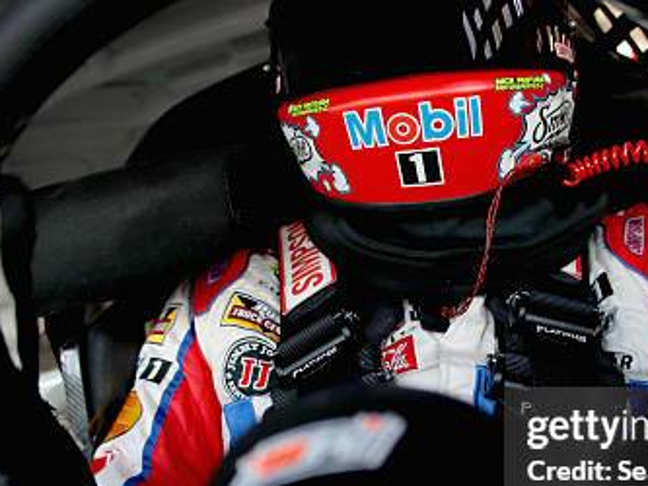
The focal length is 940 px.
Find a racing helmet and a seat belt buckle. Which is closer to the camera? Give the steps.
Racing helmet: pixel (421, 78), depth ≈ 75.4 cm
Seat belt buckle: pixel (555, 319), depth ≈ 83.0 cm
Depths: 75.4 < 83.0
Closer to the camera: racing helmet
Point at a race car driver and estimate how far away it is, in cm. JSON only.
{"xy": [403, 236], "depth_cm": 81.7}
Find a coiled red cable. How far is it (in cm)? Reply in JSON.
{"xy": [578, 177], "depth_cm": 79.0}
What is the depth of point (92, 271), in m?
0.83
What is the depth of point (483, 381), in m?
0.86
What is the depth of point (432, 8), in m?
0.76
